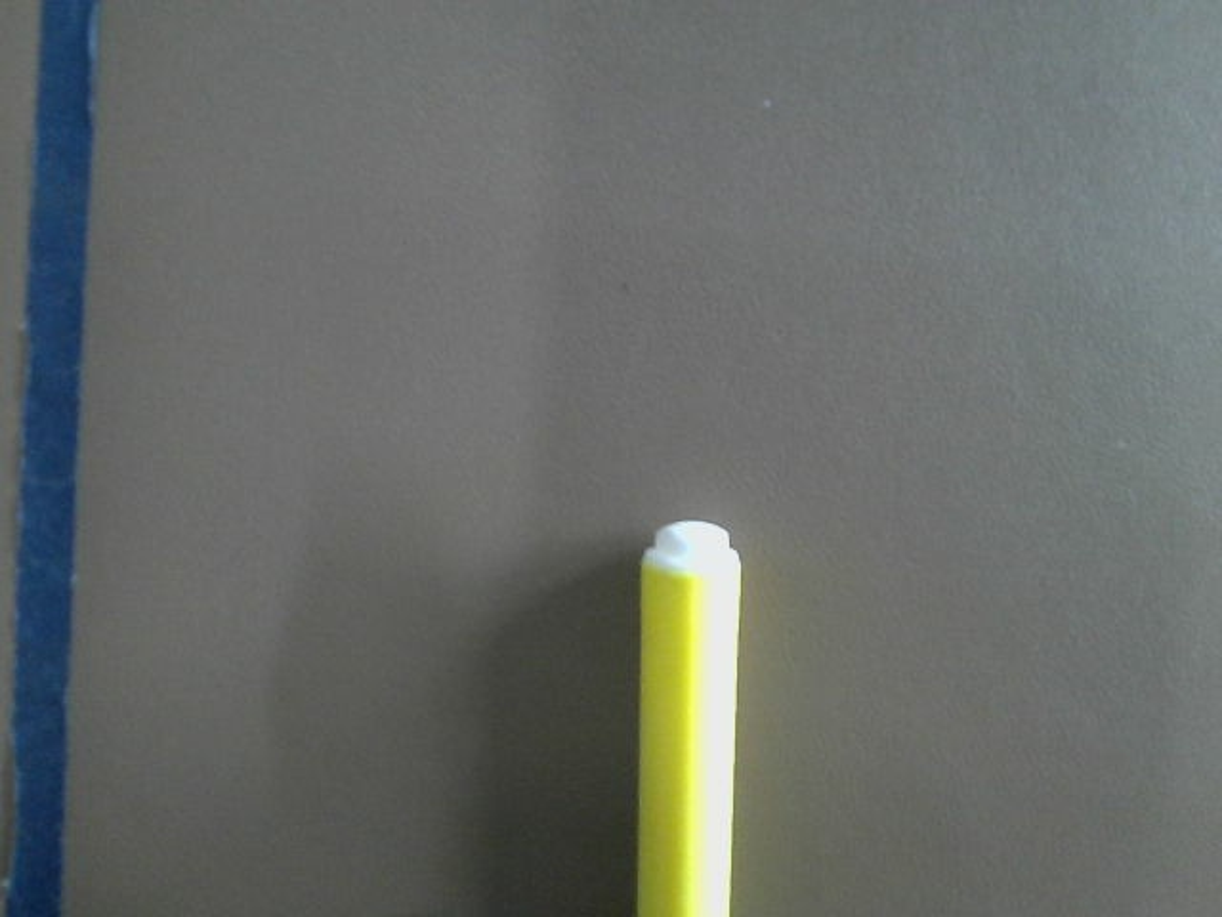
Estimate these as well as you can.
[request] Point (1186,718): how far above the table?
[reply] 0 millimeters
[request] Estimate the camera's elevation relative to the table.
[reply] 151 millimeters
